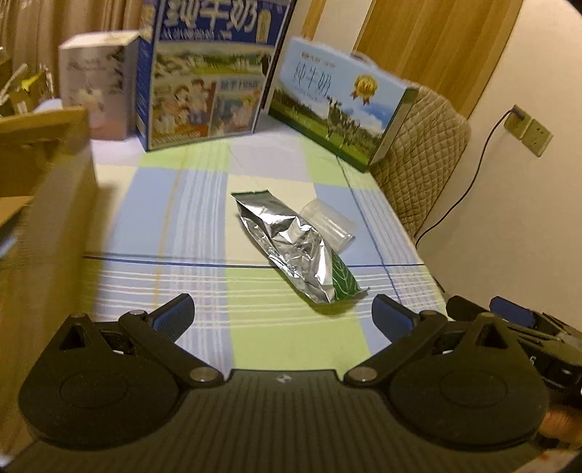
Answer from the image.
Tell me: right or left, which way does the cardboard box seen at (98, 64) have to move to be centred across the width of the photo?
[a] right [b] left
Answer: [a]
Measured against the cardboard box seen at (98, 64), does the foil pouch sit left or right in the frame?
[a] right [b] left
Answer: [a]
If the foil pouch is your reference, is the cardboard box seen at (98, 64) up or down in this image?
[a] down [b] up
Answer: [b]
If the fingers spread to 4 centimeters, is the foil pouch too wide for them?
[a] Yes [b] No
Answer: [a]
